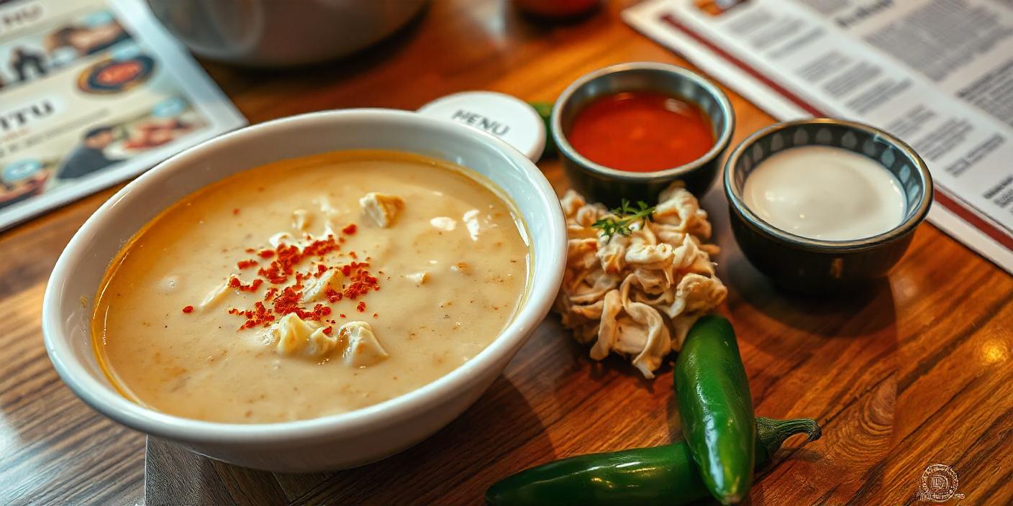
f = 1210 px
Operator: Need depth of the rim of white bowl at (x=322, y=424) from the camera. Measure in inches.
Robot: 13.7
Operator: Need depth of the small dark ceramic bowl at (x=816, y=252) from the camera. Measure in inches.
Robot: 16.5
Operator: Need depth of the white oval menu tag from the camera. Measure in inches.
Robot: 20.0
